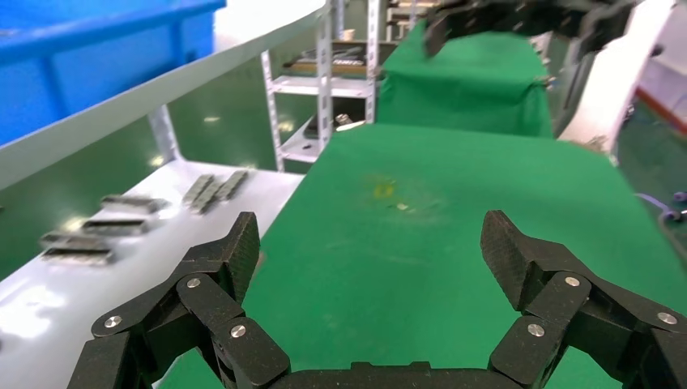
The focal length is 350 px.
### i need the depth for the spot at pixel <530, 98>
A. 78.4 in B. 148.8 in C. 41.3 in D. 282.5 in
C.

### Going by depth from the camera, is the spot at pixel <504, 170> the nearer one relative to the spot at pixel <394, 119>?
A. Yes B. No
A.

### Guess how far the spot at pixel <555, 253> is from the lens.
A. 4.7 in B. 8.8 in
A.

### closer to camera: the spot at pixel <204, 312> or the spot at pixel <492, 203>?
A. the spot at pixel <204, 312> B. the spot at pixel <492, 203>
A.

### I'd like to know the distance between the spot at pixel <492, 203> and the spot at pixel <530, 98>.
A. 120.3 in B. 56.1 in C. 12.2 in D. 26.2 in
D.

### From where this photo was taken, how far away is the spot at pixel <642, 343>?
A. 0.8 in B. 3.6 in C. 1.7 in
B.

